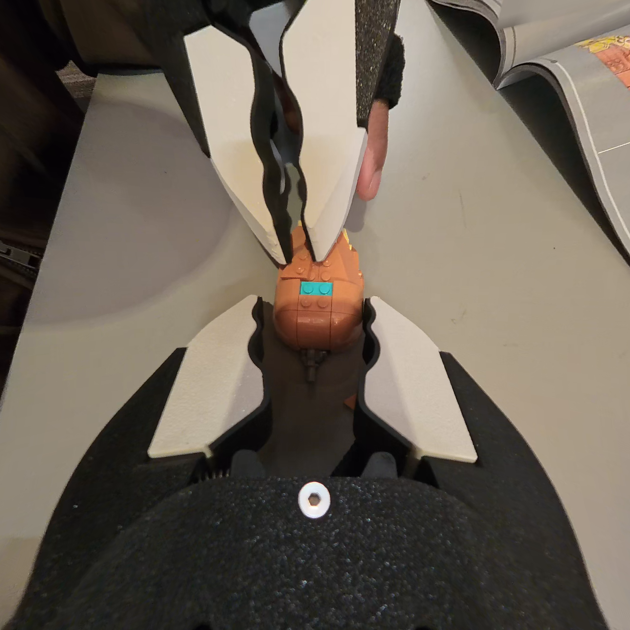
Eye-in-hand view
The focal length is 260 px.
distance from camera to the brown lego model at <318, 306> (cm) = 12.6
the worktop at <477, 306> camera range (cm) = 15.1
extra camera distance the surface at <28, 52> compared to the surface at <624, 255> (cm) = 4.3
viewer distance to the surface at <46, 143> (cm) = 19.8
the surface at <479, 113> vs the surface at <560, 435> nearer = surface at <560, 435>
more distant: the surface at <279, 521> or the surface at <61, 365> = surface at <61, 365>
